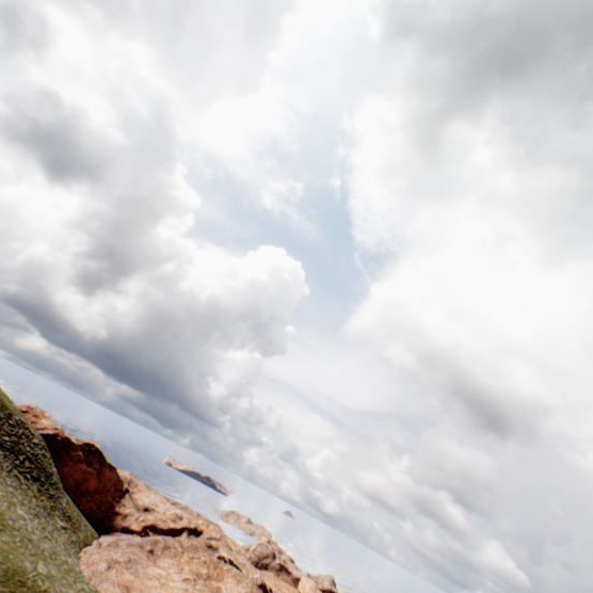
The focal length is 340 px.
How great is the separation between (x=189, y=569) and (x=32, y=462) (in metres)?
26.5

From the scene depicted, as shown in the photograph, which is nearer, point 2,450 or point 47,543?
point 47,543

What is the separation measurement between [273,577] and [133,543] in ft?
137

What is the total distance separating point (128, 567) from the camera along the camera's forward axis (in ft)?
124

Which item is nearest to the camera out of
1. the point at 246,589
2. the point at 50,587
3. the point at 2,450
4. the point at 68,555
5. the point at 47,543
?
the point at 50,587

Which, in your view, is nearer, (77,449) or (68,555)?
(68,555)

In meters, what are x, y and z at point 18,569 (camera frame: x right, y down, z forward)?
(-17.46, 17.20, 22.66)

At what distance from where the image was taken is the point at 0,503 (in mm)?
29638

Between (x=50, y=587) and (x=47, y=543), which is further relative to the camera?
(x=47, y=543)

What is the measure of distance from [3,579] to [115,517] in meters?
43.8

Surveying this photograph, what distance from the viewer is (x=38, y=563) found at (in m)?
25.8

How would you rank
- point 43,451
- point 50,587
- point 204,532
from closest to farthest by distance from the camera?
1. point 50,587
2. point 43,451
3. point 204,532

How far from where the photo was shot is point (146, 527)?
203 feet

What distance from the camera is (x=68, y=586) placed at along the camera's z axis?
26.3 meters

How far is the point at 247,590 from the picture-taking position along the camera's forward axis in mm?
52849

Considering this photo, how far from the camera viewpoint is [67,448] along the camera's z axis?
52511mm

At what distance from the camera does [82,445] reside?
180 feet

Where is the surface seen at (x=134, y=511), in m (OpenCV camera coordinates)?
(-29.49, 39.51, 64.94)

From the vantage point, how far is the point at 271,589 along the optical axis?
211 feet

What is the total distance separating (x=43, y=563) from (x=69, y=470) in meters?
29.8

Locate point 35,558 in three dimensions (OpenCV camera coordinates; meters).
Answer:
(-19.06, 19.21, 26.28)

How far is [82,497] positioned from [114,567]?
23.1 m

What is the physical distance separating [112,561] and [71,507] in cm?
1126
